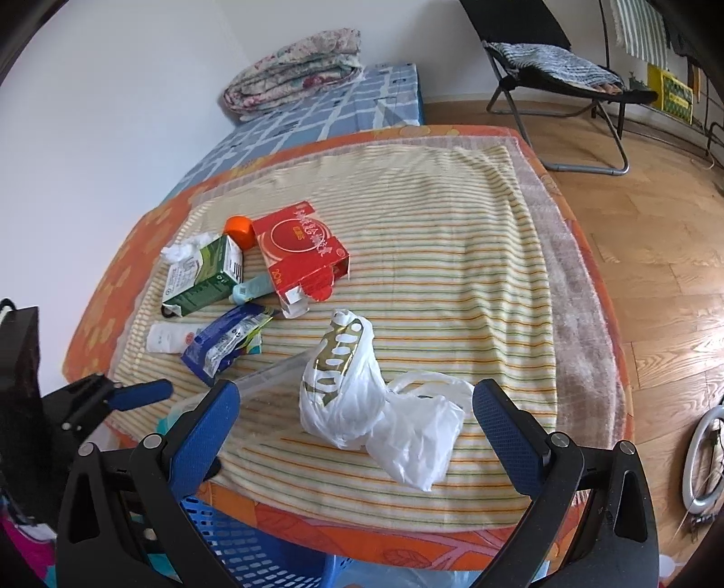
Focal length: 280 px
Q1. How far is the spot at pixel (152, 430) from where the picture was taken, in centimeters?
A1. 23.6 centimeters

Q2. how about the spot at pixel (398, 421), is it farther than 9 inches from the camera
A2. No

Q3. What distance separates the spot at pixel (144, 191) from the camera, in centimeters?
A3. 79.6 centimeters

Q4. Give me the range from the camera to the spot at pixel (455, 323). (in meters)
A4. 0.215 meters

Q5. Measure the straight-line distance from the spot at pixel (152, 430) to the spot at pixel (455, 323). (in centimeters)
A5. 34.8 centimeters

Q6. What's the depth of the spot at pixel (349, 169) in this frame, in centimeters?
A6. 39.2 centimeters

